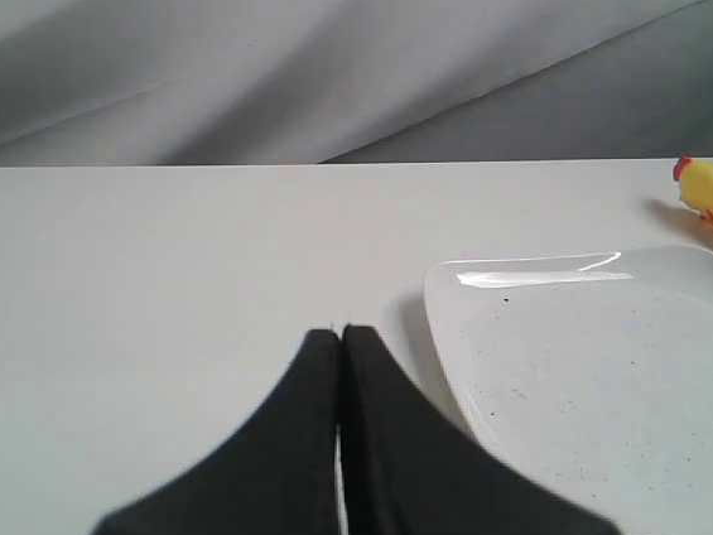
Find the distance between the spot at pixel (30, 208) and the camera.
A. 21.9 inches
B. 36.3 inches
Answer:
A
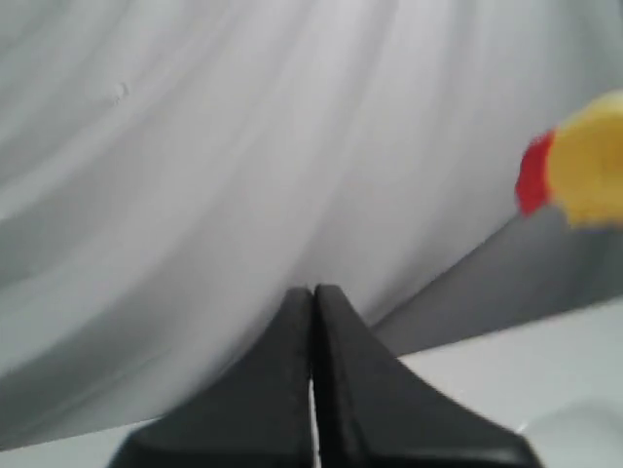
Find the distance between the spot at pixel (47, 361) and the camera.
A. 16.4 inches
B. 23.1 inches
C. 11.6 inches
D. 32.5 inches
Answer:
D
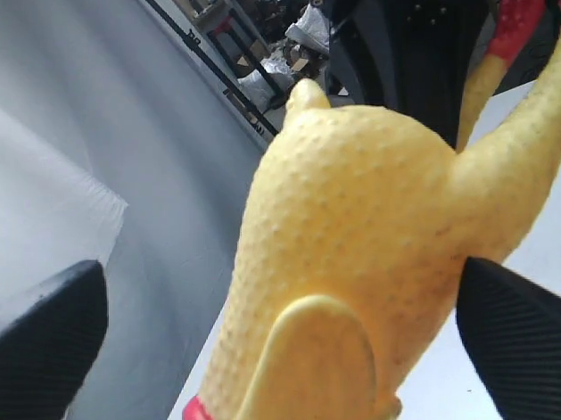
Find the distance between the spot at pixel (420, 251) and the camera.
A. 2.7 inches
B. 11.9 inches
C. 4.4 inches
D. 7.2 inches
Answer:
C
